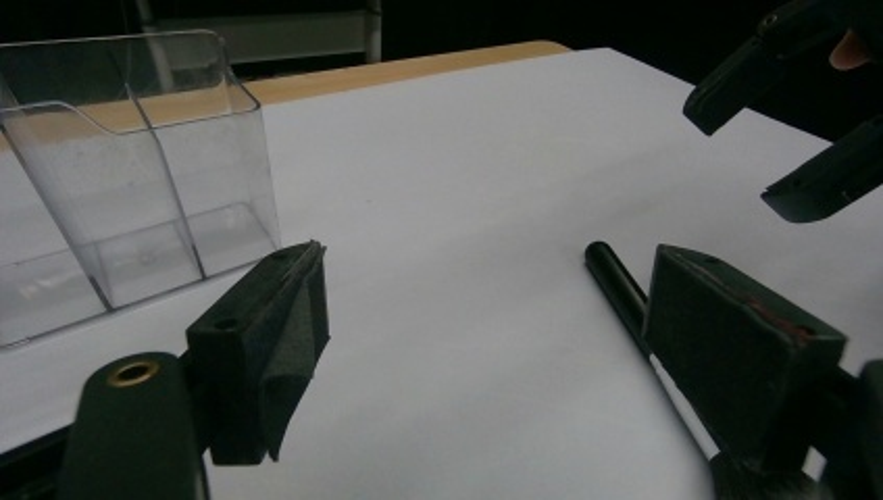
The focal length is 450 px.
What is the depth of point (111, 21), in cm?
127.2
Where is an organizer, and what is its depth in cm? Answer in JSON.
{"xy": [138, 205], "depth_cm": 18.5}
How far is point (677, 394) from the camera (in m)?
0.21
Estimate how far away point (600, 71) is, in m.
0.54
